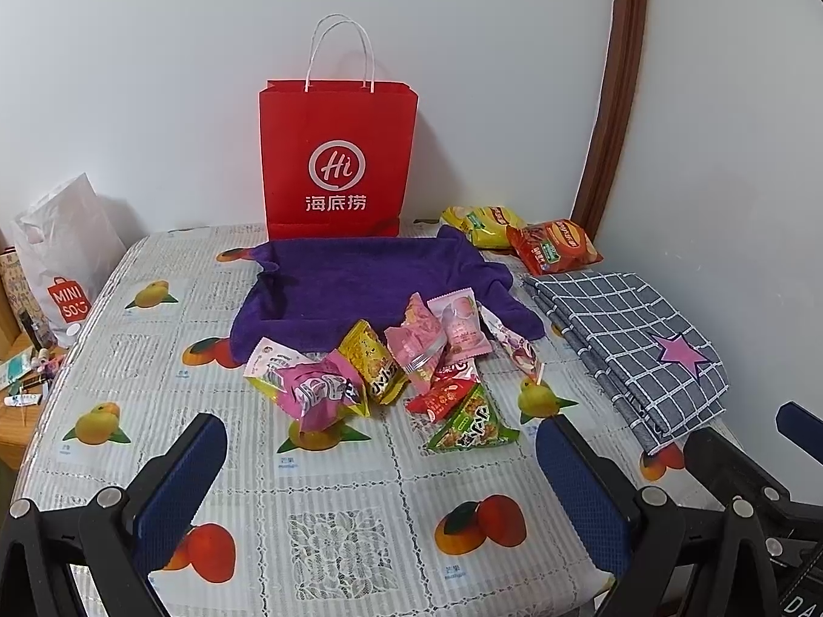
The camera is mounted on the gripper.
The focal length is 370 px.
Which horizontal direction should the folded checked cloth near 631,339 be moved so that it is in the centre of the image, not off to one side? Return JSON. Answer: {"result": "left"}
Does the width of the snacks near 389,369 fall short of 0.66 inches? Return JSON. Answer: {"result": false}
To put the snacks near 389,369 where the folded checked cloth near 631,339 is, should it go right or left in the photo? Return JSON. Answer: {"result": "right"}
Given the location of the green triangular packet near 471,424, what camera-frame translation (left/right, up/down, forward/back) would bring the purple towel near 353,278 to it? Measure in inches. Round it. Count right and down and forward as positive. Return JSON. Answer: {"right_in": 5, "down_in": 6, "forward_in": -9}
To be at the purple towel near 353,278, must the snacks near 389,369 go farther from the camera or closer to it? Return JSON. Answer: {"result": "farther"}
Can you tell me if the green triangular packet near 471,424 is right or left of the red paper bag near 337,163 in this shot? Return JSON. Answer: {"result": "right"}
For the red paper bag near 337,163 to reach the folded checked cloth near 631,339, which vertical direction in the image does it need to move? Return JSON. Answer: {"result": "down"}
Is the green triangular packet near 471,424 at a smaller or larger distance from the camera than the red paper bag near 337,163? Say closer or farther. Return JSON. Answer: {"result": "closer"}
